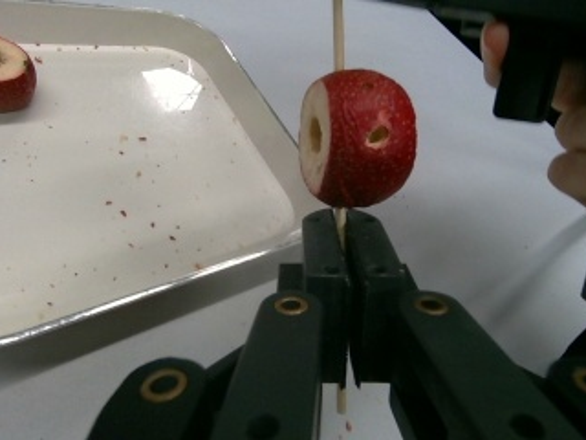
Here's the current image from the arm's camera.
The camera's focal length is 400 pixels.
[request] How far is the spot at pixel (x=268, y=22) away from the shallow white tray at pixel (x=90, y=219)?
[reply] 21.2 centimeters
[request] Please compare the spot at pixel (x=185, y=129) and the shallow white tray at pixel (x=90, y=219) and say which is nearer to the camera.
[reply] the shallow white tray at pixel (x=90, y=219)
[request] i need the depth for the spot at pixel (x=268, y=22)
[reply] 28.8 centimeters
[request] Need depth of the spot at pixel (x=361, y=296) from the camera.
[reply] 7.4 centimeters
